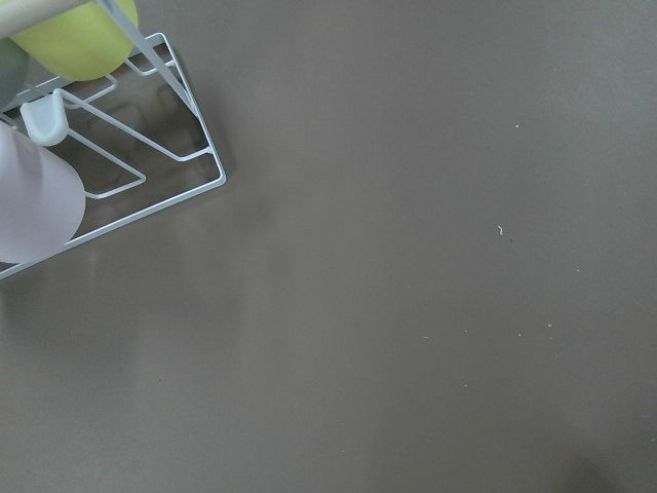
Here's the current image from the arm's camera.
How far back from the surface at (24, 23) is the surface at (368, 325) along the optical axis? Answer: Approx. 16.0 centimeters
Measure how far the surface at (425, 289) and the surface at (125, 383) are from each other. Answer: Approx. 25.0 centimeters
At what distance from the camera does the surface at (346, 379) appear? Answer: Approx. 37.8 centimeters
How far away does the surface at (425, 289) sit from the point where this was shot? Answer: Approx. 38.2 centimeters
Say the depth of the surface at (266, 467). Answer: Approx. 37.4 centimeters
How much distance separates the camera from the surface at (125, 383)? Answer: Approx. 37.8 centimeters
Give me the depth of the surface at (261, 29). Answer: Approx. 39.5 centimeters
